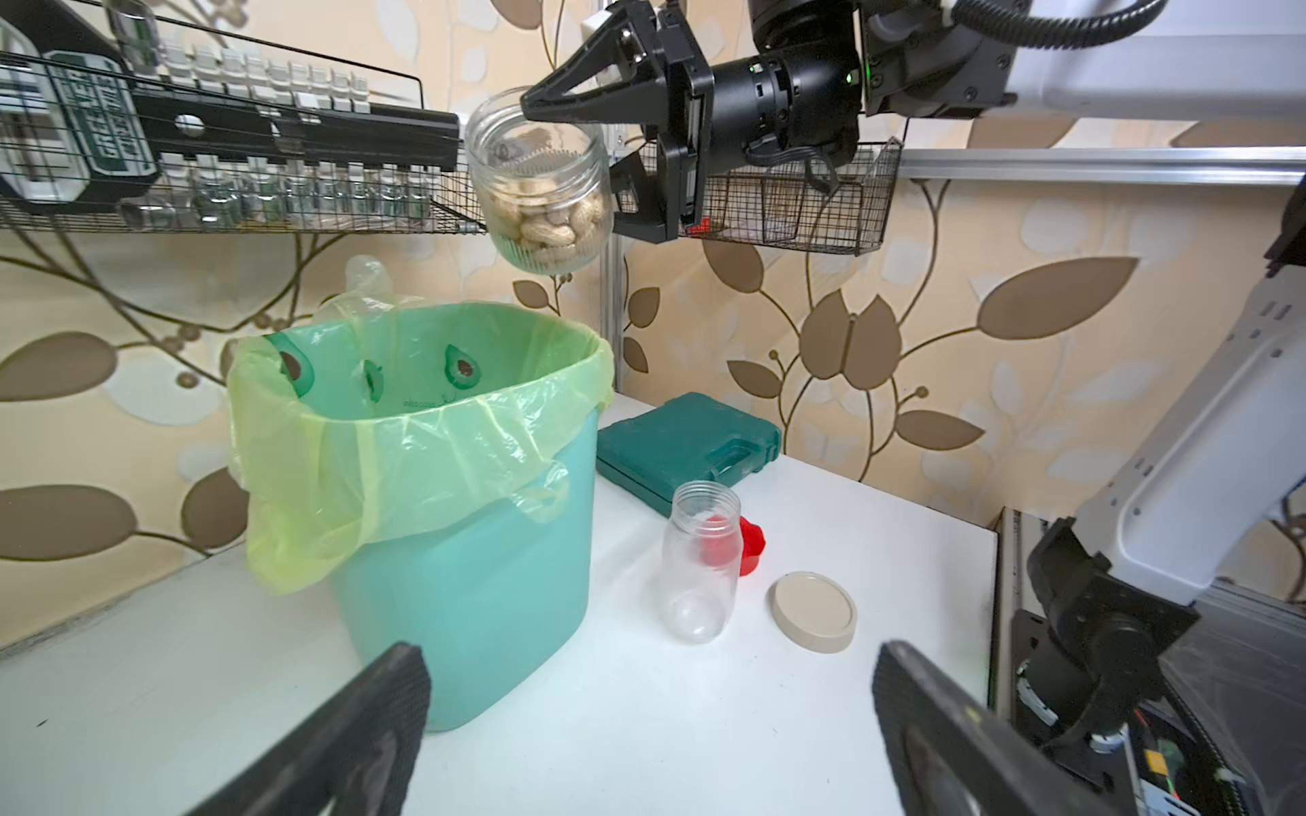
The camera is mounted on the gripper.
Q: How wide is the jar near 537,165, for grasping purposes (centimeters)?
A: 8.2 centimeters
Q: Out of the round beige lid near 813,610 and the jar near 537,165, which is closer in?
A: the jar
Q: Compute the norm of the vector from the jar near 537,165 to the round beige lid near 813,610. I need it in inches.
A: 17.0 inches
